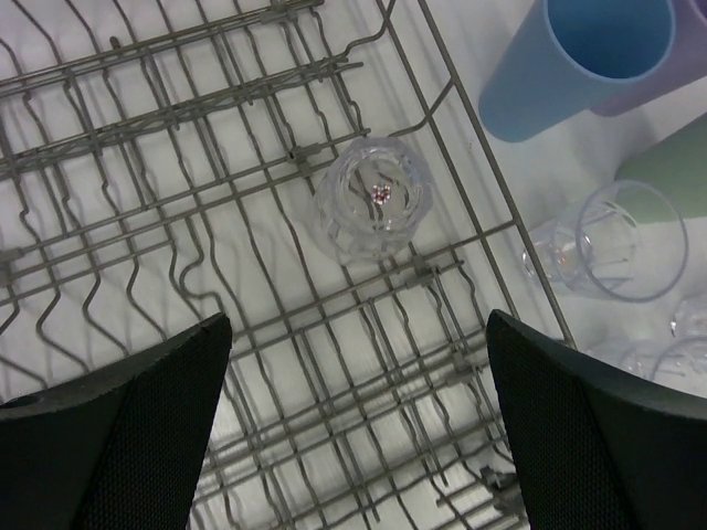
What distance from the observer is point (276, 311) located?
0.34 meters

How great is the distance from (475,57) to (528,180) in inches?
4.67

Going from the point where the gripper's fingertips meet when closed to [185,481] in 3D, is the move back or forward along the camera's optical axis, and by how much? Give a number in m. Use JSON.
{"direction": "back", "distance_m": 0.038}

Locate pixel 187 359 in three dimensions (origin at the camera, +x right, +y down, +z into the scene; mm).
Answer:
(-46, 25, 114)

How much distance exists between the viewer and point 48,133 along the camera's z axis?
32.5 cm

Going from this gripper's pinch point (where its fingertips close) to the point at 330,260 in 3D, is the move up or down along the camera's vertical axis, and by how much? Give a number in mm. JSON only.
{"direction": "up", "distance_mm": 24}

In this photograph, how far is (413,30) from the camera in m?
0.38

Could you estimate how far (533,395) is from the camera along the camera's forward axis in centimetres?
10.7

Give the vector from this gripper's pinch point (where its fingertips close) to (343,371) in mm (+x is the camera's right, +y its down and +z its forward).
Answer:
(-12, 63, 188)

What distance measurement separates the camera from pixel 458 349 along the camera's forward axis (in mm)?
349

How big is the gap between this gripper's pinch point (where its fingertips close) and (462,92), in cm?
19.5

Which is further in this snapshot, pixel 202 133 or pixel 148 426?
pixel 202 133

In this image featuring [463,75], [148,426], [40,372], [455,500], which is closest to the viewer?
[148,426]

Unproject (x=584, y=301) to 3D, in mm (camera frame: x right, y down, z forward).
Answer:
(194, 31, 371)

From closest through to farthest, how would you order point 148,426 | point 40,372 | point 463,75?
point 148,426
point 40,372
point 463,75

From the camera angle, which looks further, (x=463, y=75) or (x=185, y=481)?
(x=463, y=75)

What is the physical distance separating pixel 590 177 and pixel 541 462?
13.85 inches

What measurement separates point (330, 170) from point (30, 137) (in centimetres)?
24.3

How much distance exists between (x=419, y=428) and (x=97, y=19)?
0.41 metres

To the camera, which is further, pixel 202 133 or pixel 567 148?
pixel 567 148

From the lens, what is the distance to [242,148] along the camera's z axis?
0.34m

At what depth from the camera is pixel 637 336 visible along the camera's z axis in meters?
0.38

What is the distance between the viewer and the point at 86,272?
317 mm

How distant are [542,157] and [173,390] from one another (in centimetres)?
36.8

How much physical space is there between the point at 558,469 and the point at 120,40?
15.99 inches

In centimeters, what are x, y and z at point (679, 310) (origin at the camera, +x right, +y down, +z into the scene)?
(28.7, 4.0, 38.4)

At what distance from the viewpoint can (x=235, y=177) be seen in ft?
1.11
